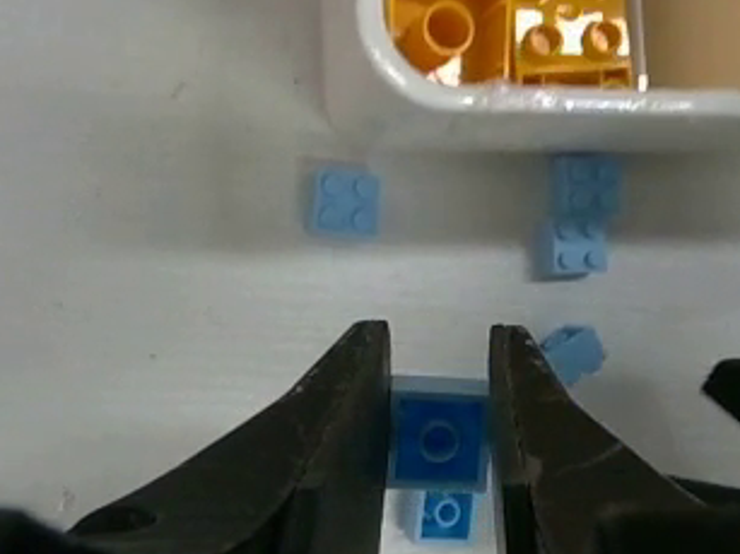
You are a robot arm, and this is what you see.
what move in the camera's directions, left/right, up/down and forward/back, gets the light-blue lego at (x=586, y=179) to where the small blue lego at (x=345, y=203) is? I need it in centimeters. 6.2 centimetres to the left, 0.8 centimetres down and 2.4 centimetres back
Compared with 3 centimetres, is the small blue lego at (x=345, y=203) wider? Nope
